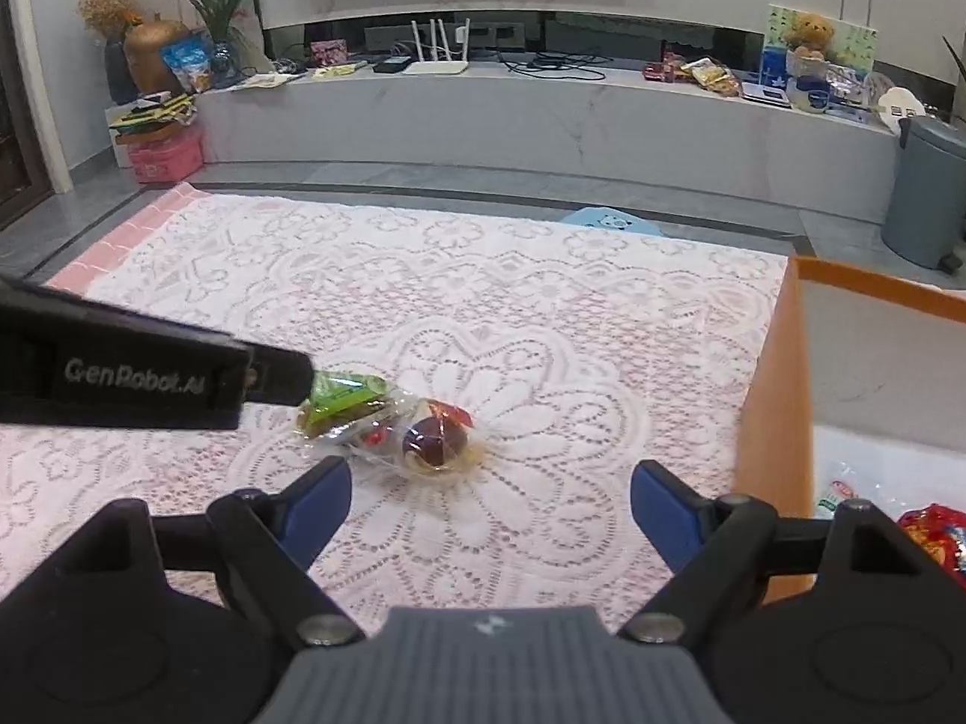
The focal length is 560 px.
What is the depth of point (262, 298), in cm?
46.7
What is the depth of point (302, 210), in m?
0.609
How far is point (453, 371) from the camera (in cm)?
38.5
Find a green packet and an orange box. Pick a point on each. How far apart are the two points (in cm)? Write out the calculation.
Green packet: pixel (341, 395), depth ≈ 30.4 cm
Orange box: pixel (907, 391), depth ≈ 28.2 cm
Difference in the image plane ≈ 34.5 cm
Depth difference = 30.4 − 28.2 = 2.2 cm
Straight-line distance = √(difference in the image plane² + depth difference²) = √(34.5² + 2.2²) = 34.6 cm
